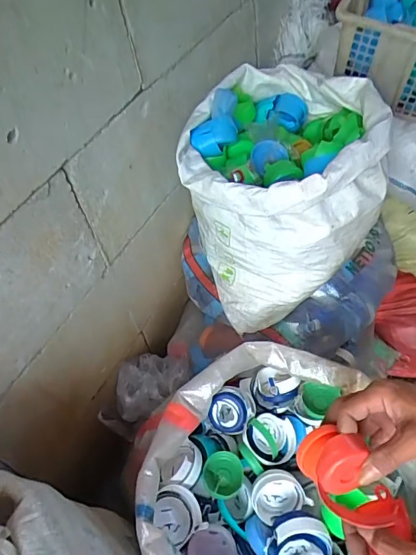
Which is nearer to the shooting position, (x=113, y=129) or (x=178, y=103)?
(x=113, y=129)

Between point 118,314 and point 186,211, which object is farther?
point 186,211

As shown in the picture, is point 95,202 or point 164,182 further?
point 164,182

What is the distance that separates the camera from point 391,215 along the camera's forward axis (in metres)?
0.978

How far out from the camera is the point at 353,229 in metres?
0.643

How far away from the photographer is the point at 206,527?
0.574 metres

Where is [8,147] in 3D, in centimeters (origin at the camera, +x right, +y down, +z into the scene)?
(-23.0, -14.9, 51.3)

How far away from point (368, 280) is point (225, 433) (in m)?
0.373

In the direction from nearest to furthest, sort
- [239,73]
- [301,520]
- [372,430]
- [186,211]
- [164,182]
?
1. [372,430]
2. [301,520]
3. [239,73]
4. [164,182]
5. [186,211]

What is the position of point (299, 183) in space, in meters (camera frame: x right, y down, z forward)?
(0.113, -0.115, 0.548)

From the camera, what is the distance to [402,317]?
110.5cm

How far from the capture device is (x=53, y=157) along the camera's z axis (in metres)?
0.571

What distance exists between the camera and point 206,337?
86.0 cm

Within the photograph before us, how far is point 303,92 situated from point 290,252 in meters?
0.288

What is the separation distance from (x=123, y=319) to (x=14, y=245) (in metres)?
0.322

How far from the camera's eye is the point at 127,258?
2.608ft

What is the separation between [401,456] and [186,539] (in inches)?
12.76

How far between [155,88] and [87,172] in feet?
0.638

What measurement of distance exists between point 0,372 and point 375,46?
2.486 feet

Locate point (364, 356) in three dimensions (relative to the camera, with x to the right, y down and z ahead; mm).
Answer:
(318, 161, 904)

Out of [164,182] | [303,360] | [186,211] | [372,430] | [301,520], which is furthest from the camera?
[186,211]

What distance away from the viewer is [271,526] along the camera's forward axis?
584 millimetres

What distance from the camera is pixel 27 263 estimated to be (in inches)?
22.82
